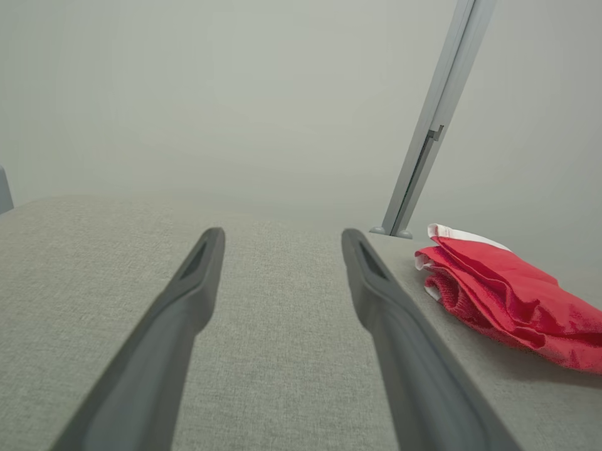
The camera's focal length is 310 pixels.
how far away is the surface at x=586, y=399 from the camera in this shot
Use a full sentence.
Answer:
From where the picture was taken, the surface at x=586, y=399 is about 244 millimetres away.
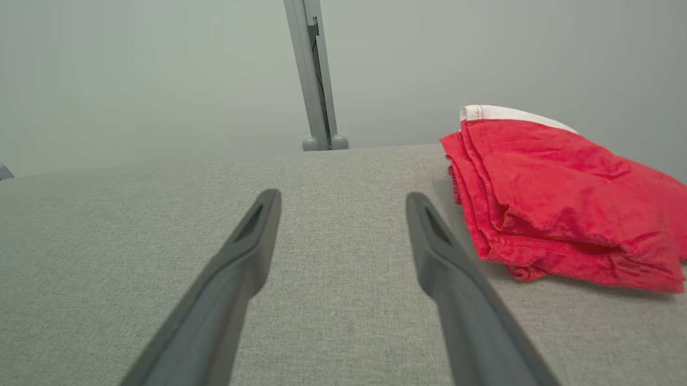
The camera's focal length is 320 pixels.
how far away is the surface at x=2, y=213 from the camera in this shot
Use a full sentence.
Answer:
From where the picture was taken, the surface at x=2, y=213 is about 430 millimetres away.
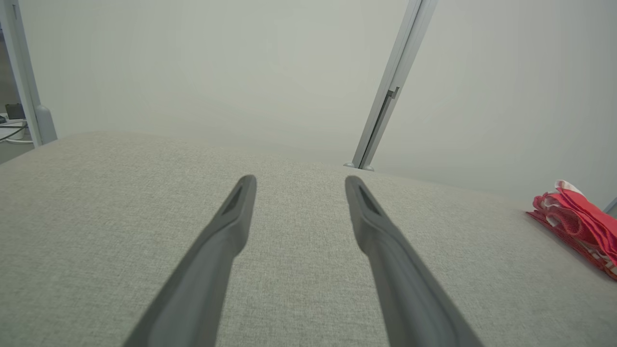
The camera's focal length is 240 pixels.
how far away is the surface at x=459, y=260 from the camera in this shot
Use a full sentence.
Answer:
From where the picture was taken, the surface at x=459, y=260 is about 280 millimetres away.
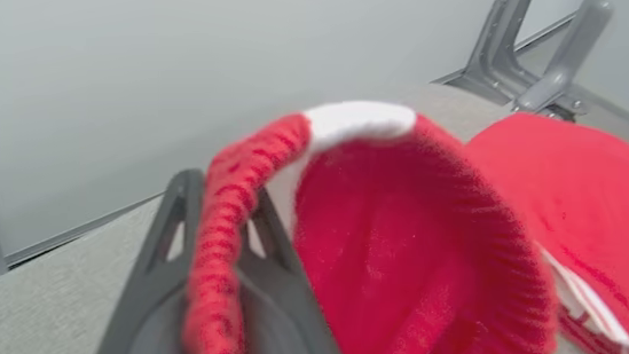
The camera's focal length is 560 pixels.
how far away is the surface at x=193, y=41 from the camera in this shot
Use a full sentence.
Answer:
From where the picture was taken, the surface at x=193, y=41 is about 616 millimetres away.
